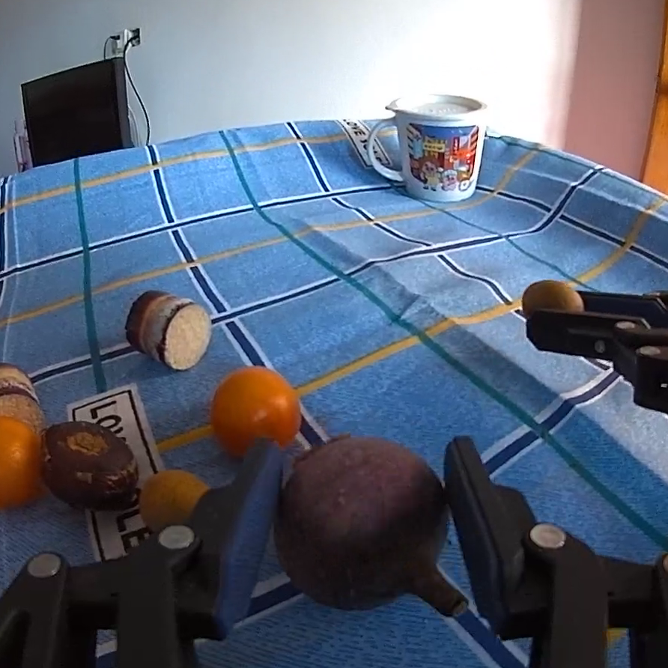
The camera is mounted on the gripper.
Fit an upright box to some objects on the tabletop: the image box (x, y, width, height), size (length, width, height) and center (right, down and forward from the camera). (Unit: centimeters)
1. dark brown oval fruit: [274, 437, 193, 179]; [4.6, 3.9, 4.7]; [0.9, 5.8, 11.4] cm
2. dark brown oval fruit: [42, 422, 97, 88]; [3.6, 3.0, 2.7]; [-8.6, 5.1, 14.4] cm

